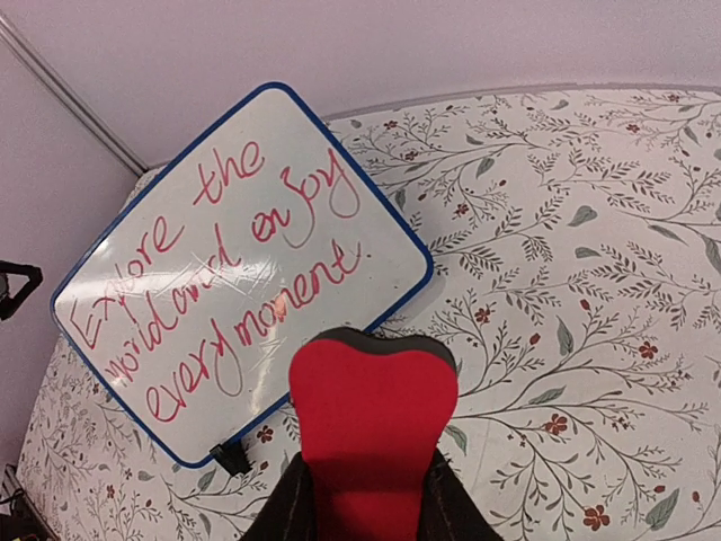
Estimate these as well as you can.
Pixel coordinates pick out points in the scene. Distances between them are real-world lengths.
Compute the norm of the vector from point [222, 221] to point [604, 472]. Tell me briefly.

Looks like 33.6 cm.

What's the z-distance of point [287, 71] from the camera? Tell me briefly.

Estimated at 50.8 cm.

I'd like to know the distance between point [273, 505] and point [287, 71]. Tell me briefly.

The distance is about 56.2 cm.

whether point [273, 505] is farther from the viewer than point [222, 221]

no

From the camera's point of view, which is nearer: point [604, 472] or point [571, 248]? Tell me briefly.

Point [604, 472], by the look of it.

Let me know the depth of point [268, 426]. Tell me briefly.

I'd say 32.1 cm.

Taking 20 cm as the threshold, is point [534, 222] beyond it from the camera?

yes

